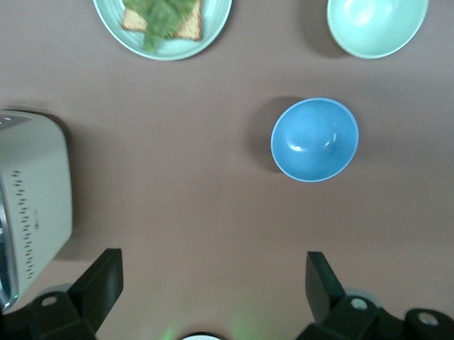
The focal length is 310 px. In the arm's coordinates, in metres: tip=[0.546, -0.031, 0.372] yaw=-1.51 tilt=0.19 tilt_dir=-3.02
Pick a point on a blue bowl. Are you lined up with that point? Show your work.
Blue bowl: at (315, 137)
Spot straight below the gripper: (225, 126)
Gap right in the picture ≈ 0.151 m
Gap up in the picture ≈ -0.019 m
Picture right, in the arm's axes = (cos(yaw), sin(yaw)) = (cos(-1.51), sin(-1.51)) = (0.061, -0.998)
Picture up, in the arm's axes = (-sin(yaw), cos(yaw)) = (0.998, 0.061)
Move = gap right · picture right + gap up · picture up = 0.151 · (0.061, -0.998) + (-0.019) · (0.998, 0.061) = (-0.010, -0.152) m
Goal = tip + move = (0.546, -0.031) + (-0.010, -0.152) = (0.536, -0.183) m
Length of the move = √((-0.010)² + (-0.152)²) = 0.152 m
Lined up (within 0.02 m)? 0.152 ≥ 0.02, so no
